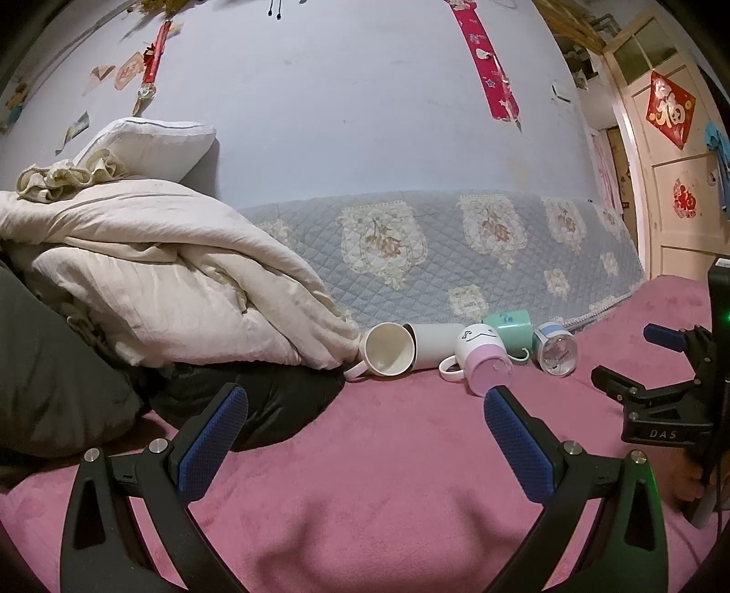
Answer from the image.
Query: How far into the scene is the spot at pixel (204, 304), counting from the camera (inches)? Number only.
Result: 10.1
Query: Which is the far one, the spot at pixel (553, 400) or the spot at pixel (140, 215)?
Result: spot at pixel (553, 400)
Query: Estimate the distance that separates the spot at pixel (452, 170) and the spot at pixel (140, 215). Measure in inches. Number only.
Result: 28.7
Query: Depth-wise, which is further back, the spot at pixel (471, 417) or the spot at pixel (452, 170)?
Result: spot at pixel (452, 170)
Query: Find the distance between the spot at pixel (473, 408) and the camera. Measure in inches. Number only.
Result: 12.0
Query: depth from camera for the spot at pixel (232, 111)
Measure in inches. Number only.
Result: 23.2
